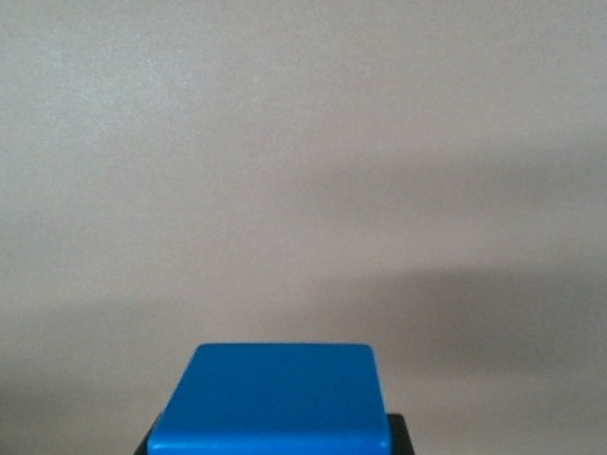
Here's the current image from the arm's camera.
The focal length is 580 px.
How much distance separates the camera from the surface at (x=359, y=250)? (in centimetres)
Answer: 30.6 centimetres
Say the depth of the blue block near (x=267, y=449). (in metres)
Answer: 0.123 metres
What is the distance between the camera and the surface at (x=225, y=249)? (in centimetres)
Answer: 31.0 centimetres
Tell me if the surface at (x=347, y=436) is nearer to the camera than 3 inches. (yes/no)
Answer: no
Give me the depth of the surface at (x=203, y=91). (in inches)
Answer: 11.7 inches
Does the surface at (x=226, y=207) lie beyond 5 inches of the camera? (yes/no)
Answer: yes
